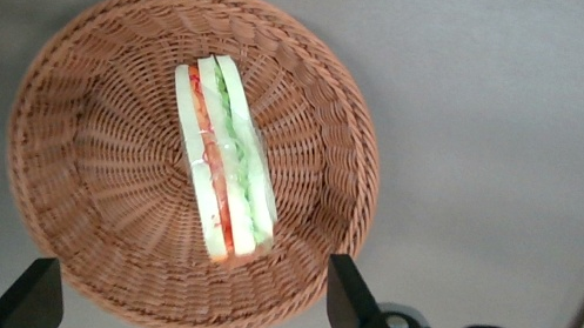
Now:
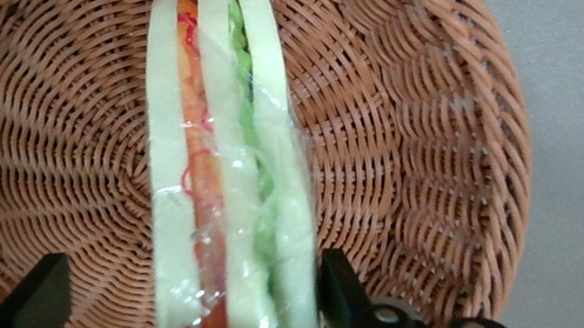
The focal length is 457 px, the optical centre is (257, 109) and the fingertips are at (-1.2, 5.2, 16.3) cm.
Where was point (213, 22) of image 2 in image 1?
[207, 79]
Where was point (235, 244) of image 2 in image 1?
[229, 180]
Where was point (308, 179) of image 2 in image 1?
[261, 150]
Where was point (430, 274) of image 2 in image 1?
[341, 198]
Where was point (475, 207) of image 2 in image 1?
[353, 158]
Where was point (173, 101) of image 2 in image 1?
[193, 121]
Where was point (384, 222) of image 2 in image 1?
[318, 175]
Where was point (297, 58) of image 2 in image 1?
[255, 88]
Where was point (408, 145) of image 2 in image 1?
[324, 129]
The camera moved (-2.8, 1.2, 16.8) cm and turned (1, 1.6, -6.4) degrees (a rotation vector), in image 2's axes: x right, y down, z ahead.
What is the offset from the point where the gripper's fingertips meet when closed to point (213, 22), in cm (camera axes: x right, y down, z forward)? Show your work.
In image 1: (207, 79)
Lens distortion: small
Without the rotation = (207, 79) rotated by (-1, -1.6, 6.4) degrees = (197, 81)
Disparity in y = 81 - 22 = 59 px
Pixels from centre = 81 - 109 = -28 px
Depth = (focal length · move down - pixels from centre · move ahead) / disparity = (457 · 1.2 - (-28) · 16.8) / 59 = (548.4 - (-470.4)) / 59 = 1018.8 / 59 = 17.3 cm
Right of the camera = (x - centre x) · depth / focal length = (213 - 257) · 17.3 / 457 = -1.7 cm
Down from the camera = (y - centre y) · depth / focal length = (22 - 109) · 17.3 / 457 = -3.3 cm
From the fingertips = (right, down, depth) - fingertips = (-1.7, -3.3, 17.3) - (-1.2, 5.2, 16.3) = (-0.5, -8.5, 1.0) cm
Between the fingers? no
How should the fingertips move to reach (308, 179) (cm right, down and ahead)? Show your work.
In image 1: (261, 150)
Lens distortion: small
Without the rotation = (261, 150) rotated by (-1, -1.6, 6.4) degrees = (243, 158)
Disparity in x = 243 - 308 = -65 px
Pixels from centre = 243 - 257 = -14 px
Depth = (focal length · move right - pixels from centre · move ahead) / disparity = (457 · (-2.8) - (-14) · 16.8) / (-65) = (-1279.6 - (-235.2)) / (-65) = -1044.4 / (-65) = 16.1 cm
Right of the camera = (x - centre x) · depth / focal length = (308 - 257) · 16.1 / 457 = 1.8 cm
Down from the camera = (y - centre y) · depth / focal length = (179 - 109) · 16.1 / 457 = 2.5 cm
From the fingertips = (right, down, depth) - fingertips = (1.8, 2.5, 16.1) - (-1.2, 5.2, 16.3) = (3.0, -2.7, -0.2) cm
Between the fingers? no
